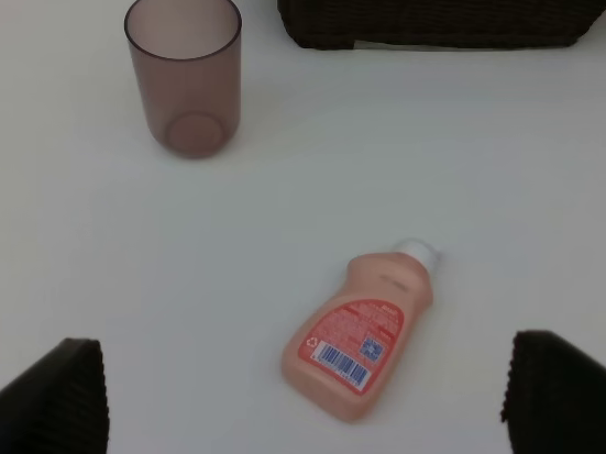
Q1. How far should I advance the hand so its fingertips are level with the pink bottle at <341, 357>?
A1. About 190 millimetres

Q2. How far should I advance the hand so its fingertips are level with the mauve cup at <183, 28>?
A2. About 344 millimetres

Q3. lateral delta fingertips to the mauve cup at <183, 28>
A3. 69 millimetres left

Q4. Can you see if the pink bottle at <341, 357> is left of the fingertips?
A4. No

